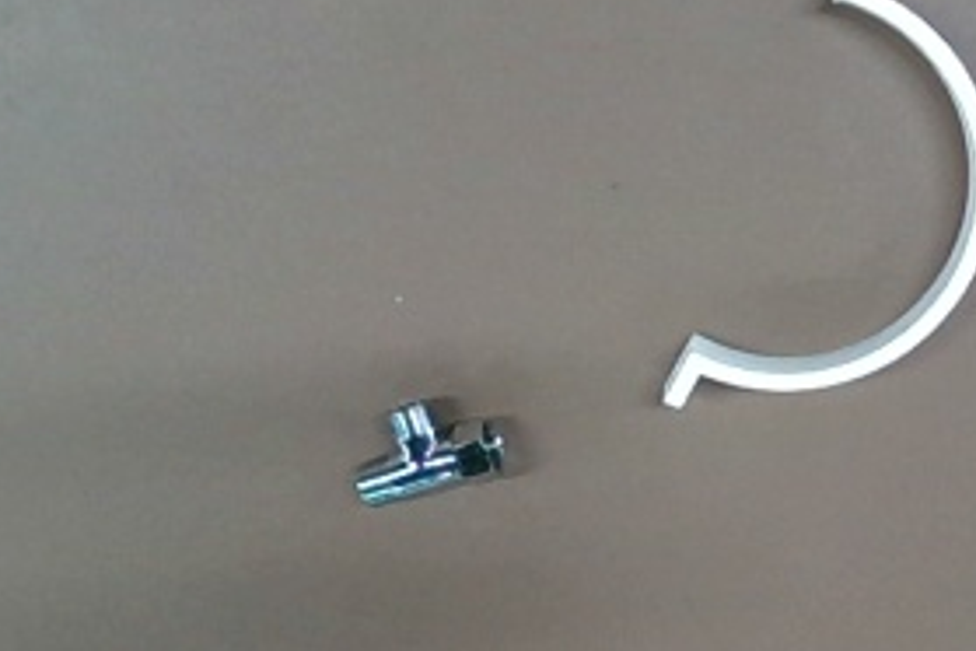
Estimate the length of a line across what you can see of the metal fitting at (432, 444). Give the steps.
Actual size ≈ 5.5 cm
Opposite edges: (373, 459), (498, 428)
Size in pixels = sqrt((498 - 373)^2 + (459 - 428)^2) = 129 px
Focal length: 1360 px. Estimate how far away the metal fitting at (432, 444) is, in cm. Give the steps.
Distance = focal length * actual size / size in pixels = 1360 * 5.5 / 129 = 58.0 cm
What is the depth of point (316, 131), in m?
0.539
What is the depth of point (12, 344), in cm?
56.1
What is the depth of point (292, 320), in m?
0.554
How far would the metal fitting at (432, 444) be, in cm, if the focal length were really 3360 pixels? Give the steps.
Distance = focal length * actual size / size in pixels = 3360 * 5.5 / 129 = 143.3 cm
